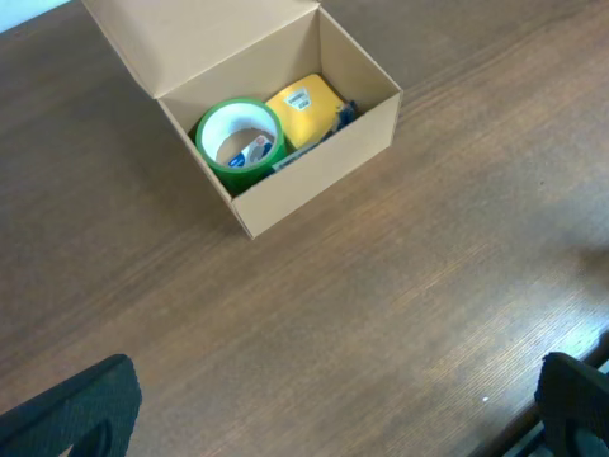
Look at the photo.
Hey, which is nearer the camera, point [274, 424] or point [547, 168]?
point [274, 424]

I want to know how far point [183, 395] is from the camera. Answer in inches.
15.8 inches

Give me the depth of point [12, 387]. Answer in inches.
16.5 inches

How far back from the lens is point [310, 211], in inches?
17.8 inches

How much distance separates the camera from point [600, 306], in inches?
15.4 inches

Report the depth value at point [345, 205]. Answer in inches.
17.8 inches

